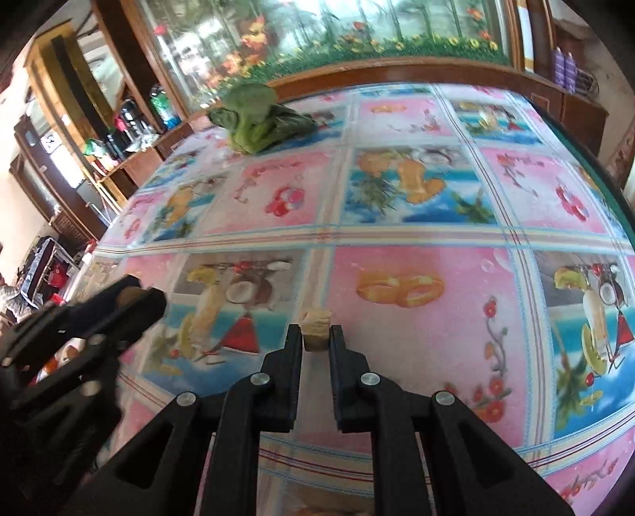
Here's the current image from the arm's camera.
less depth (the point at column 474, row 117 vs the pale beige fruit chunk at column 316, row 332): the pale beige fruit chunk at column 316, row 332
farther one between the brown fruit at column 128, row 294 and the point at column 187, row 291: the point at column 187, row 291
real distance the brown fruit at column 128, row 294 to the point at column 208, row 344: 2.5 in
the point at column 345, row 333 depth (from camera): 5.2 in
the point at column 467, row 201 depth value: 6.3 in
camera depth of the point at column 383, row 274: 5.7 in
